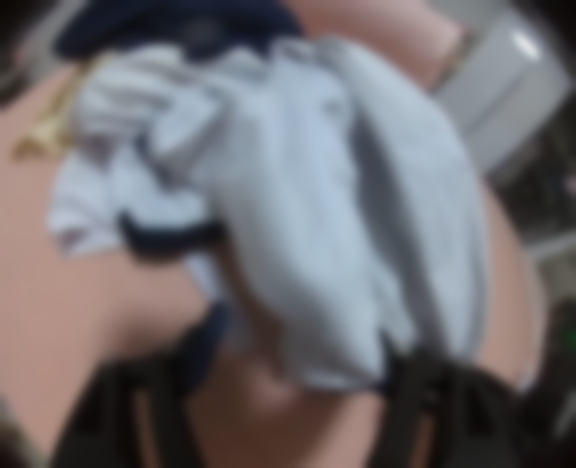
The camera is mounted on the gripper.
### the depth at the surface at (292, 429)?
About 13.7 centimetres

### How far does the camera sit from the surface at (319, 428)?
About 14.3 centimetres

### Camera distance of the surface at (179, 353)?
About 7.3 centimetres

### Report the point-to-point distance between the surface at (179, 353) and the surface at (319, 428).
About 15.3 centimetres

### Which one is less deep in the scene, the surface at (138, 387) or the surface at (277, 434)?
The surface at (138, 387)

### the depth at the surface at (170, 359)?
About 6.9 centimetres

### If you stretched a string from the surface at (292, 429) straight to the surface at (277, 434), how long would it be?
About 1.3 centimetres

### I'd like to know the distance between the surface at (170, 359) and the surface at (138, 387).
About 2.1 centimetres

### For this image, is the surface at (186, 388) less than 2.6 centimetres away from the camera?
No

